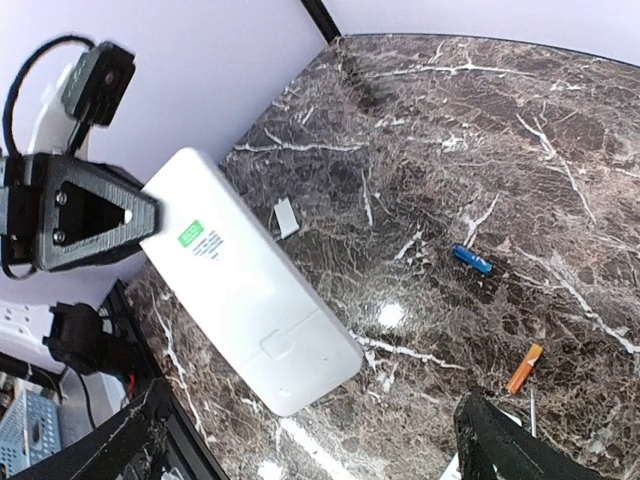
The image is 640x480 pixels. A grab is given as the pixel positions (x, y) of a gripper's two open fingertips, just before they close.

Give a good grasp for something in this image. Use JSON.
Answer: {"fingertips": [[499, 412], [544, 328]]}

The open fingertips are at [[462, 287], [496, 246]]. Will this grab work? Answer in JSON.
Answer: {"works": true}

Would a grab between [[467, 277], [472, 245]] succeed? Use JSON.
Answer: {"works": true}

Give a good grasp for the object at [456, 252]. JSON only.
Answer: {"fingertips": [[462, 274], [481, 249]]}

